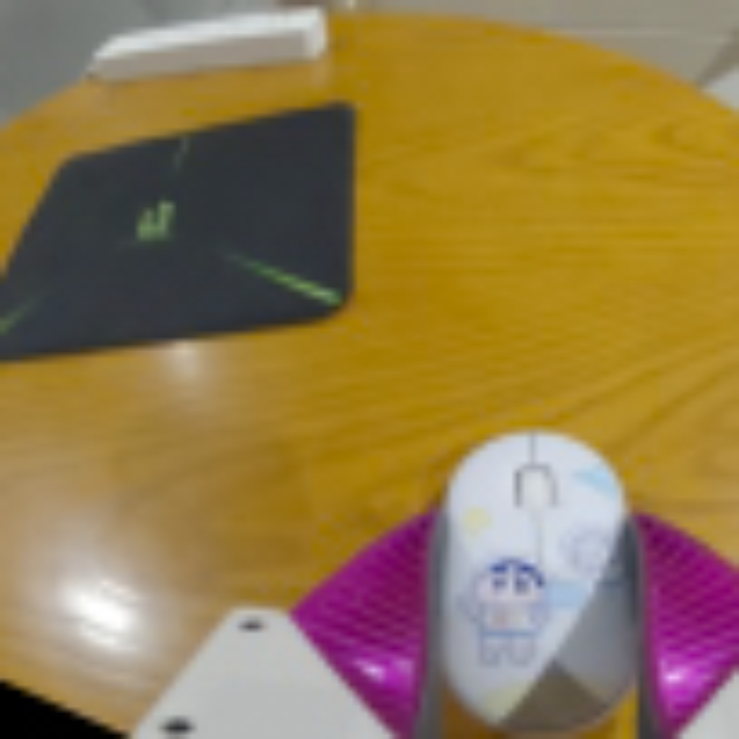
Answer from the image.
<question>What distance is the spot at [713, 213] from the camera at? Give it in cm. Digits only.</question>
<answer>29.1</answer>
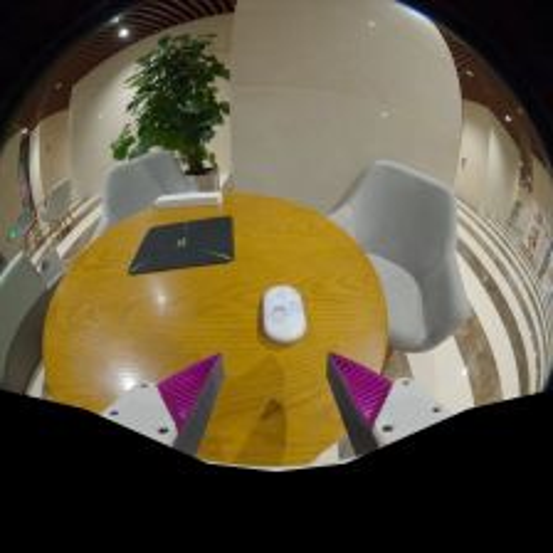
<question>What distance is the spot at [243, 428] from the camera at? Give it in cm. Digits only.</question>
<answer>20.7</answer>
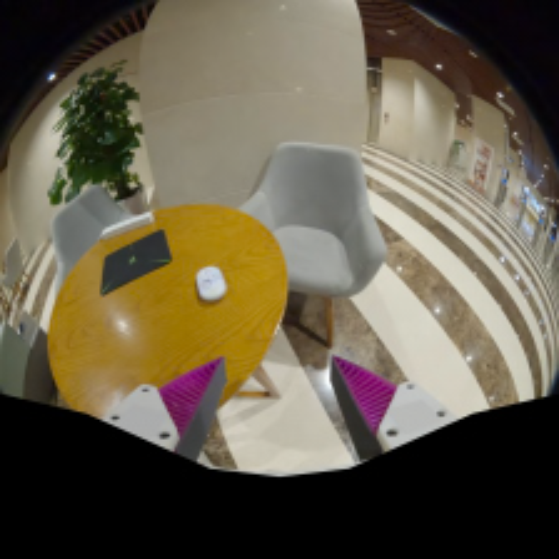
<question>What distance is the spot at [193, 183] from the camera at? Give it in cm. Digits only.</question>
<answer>108.9</answer>
